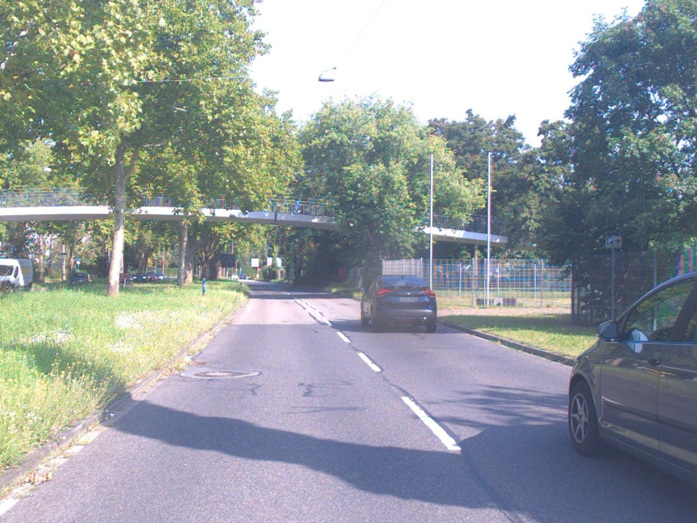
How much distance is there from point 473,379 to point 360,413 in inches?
141

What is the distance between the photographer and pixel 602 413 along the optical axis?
6852 millimetres

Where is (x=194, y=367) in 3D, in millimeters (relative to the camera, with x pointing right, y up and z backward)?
(-2588, -1696, -13581)

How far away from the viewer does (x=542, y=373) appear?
510 inches

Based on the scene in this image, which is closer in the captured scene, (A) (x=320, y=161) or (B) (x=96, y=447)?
(B) (x=96, y=447)

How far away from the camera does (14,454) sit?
5.83 metres

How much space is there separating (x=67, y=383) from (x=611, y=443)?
5386 millimetres

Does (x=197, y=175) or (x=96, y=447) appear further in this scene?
(x=197, y=175)

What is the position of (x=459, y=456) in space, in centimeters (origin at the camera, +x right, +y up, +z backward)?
(95, -158, -700)

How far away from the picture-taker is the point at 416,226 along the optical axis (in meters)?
58.7

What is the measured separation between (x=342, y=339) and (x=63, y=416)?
12.3 m

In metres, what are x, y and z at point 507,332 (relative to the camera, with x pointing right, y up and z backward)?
(3.78, -1.63, -19.74)

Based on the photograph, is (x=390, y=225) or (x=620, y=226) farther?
(x=390, y=225)

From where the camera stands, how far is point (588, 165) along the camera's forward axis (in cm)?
2181

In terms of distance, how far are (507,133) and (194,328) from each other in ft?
163

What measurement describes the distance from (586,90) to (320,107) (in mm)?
34009

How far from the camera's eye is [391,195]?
49284 mm

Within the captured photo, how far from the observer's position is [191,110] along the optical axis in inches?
1366

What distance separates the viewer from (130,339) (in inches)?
541

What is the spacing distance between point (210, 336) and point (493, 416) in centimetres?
1152

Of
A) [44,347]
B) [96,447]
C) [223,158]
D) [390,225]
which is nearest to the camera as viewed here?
[96,447]

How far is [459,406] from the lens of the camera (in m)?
9.54

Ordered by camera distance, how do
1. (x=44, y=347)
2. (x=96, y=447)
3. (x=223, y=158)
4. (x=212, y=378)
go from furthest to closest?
(x=223, y=158), (x=212, y=378), (x=44, y=347), (x=96, y=447)
